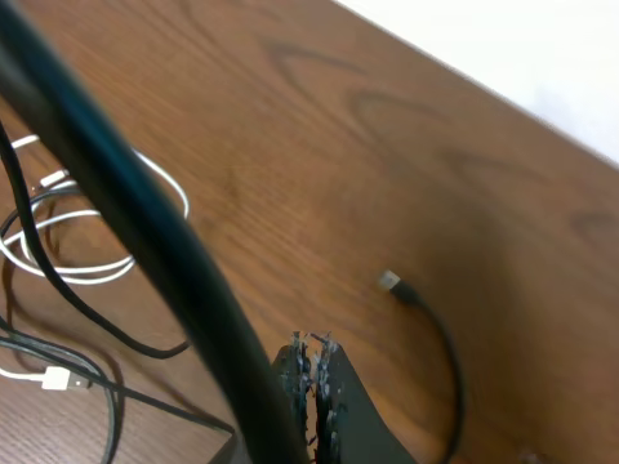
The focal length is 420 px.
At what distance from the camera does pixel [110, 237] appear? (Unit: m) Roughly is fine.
0.31 meters.
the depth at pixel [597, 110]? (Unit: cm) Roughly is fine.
40 centimeters.
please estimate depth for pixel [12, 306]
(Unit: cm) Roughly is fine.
28 centimeters.
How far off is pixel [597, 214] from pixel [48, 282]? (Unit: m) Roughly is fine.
0.47 meters.
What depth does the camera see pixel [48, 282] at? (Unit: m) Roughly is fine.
0.29 meters.
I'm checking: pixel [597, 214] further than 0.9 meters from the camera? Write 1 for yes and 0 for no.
0
